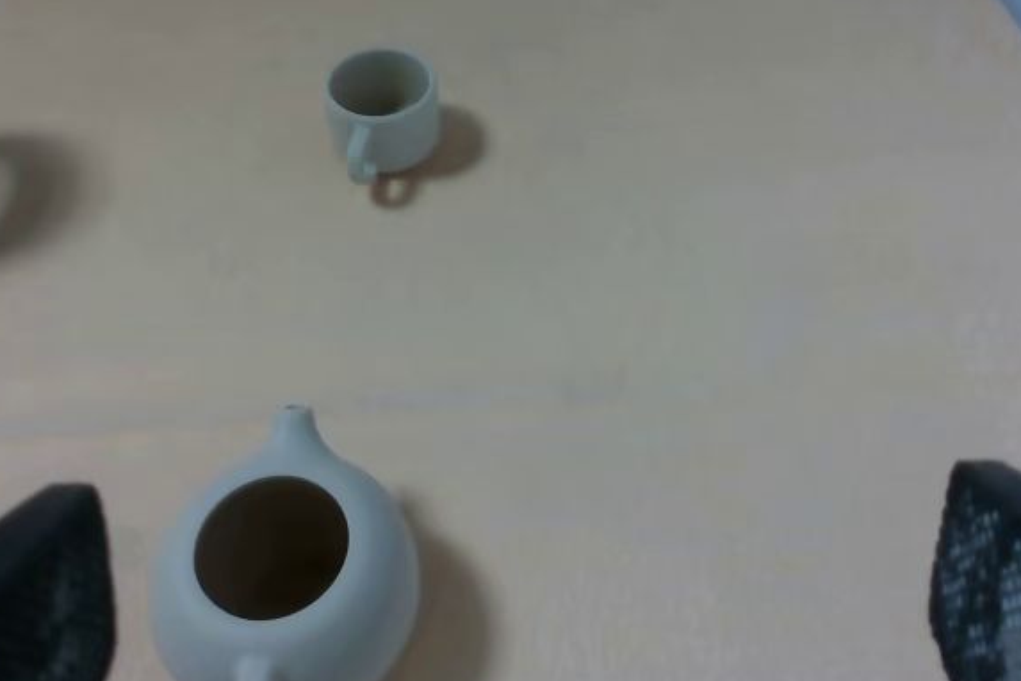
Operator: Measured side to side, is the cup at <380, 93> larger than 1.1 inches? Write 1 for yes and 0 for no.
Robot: 1
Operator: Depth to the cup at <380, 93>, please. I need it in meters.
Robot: Around 0.553 meters
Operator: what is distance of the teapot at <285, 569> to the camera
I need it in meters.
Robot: Around 0.386 meters
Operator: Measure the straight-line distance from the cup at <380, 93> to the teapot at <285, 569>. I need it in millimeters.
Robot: Around 258 millimeters
